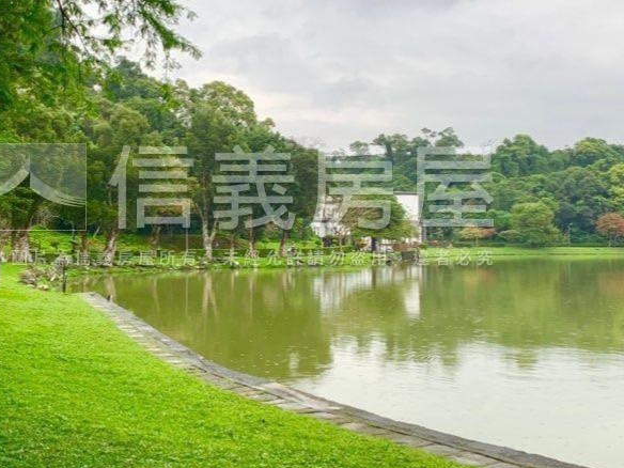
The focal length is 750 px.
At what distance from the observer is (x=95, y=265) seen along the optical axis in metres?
32.5

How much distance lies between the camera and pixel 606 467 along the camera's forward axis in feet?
24.5

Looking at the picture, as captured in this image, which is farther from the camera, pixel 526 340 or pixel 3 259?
pixel 3 259

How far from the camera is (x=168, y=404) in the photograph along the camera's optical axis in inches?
306

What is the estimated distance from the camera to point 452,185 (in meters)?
61.1

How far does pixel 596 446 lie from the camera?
26.7 feet

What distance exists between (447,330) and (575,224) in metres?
49.9

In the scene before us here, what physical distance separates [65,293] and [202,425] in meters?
15.5

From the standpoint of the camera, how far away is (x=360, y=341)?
14.6 metres

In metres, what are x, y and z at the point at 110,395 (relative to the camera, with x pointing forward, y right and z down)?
(8.00, -2.19, 1.76)

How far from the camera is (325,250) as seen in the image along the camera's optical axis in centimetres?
4700

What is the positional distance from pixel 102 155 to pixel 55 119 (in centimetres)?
970

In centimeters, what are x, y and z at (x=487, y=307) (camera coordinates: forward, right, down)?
(2116, 475, 199)

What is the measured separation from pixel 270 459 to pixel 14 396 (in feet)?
10.7

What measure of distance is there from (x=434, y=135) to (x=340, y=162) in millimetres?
35987

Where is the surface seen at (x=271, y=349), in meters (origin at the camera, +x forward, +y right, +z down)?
(13.60, -0.74, 2.09)

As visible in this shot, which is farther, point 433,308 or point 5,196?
point 433,308

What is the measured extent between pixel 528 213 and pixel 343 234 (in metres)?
15.9

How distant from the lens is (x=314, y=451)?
618cm

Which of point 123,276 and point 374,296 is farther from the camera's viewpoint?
point 123,276

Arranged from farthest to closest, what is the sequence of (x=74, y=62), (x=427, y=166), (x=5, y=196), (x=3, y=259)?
(x=427, y=166) → (x=3, y=259) → (x=5, y=196) → (x=74, y=62)

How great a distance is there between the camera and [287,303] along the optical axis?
21409mm

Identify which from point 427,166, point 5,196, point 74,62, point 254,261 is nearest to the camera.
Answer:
point 74,62
